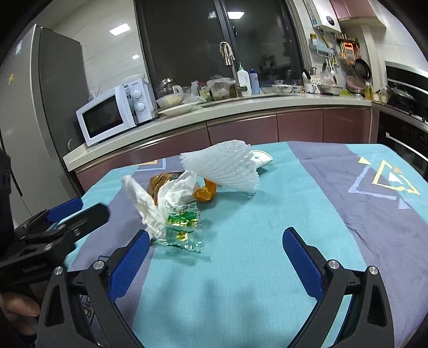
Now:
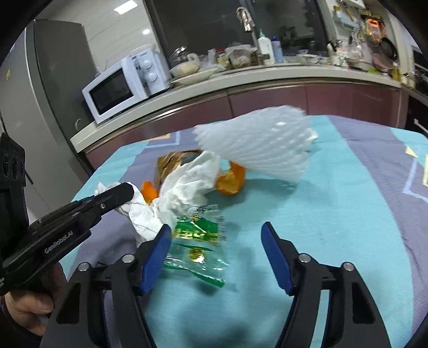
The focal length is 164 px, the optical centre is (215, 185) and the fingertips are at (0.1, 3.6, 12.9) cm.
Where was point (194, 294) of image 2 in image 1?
[179, 262]
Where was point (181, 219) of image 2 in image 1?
[171, 214]
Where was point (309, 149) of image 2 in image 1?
[267, 169]
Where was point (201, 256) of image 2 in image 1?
[185, 237]
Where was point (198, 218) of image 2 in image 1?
[183, 212]
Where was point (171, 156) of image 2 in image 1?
[161, 176]
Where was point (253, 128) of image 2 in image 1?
[216, 155]
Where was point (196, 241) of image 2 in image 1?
[182, 227]
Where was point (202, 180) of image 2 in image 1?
[185, 189]
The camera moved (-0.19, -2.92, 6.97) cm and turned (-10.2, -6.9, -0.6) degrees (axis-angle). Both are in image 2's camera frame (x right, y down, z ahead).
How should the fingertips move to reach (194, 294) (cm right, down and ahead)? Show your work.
In image 1: (179, 262)
Lens distortion: too large to triangulate
Depth by eye ~ 11.3 cm
Right of the camera ~ -1.7 cm
Down from the camera ~ 9.1 cm
From the fingertips = (right, down, depth) - fingertips = (-1.7, 9.1, 11.3) - (0.1, 3.6, 12.9) = (-1.8, 5.5, -1.6) cm
Would the fingertips close on that exact spot? no
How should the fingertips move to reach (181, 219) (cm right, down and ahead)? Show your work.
In image 1: (171, 214)
Lens distortion: small
With the camera's turn undone = (171, 214) rotated by (10.2, 6.9, 0.6) degrees = (192, 184)
Disparity in y = 184 - 219 = -35 px
Pixels from centre = 184 - 185 = -1 px
Depth = (focal length * move down - pixels from centre * move ahead) / disparity = (164 * (-2.92) - (-1) * 6.97) / (-35) = (-478.88 - (-6.97)) / (-35) = -471.91 / (-35) = 13.5 cm
Right of the camera = (x - centre x) * depth / focal length = (181 - 215) * 13.5 / 164 = -2.8 cm
Down from the camera = (y - centre y) * depth / focal length = (219 - 185) * 13.5 / 164 = 2.8 cm
From the fingertips = (right, down, depth) - fingertips = (-2.8, 2.8, 13.5) - (0.1, 3.6, 12.9) = (-2.9, -0.8, 0.6) cm
Would the fingertips close on that exact spot? maybe
